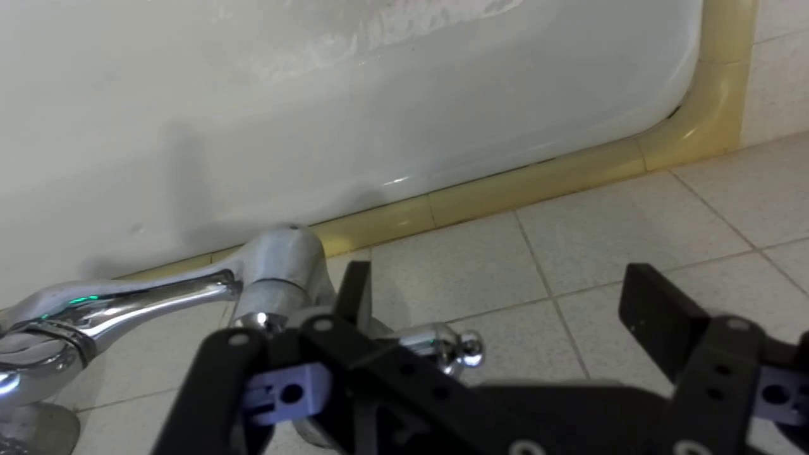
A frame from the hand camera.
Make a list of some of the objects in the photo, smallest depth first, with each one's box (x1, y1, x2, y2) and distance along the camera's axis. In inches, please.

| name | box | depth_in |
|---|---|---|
| chrome faucet | [0, 225, 483, 408] | 7.3 |
| white bathtub | [0, 0, 702, 306] | 12.6 |

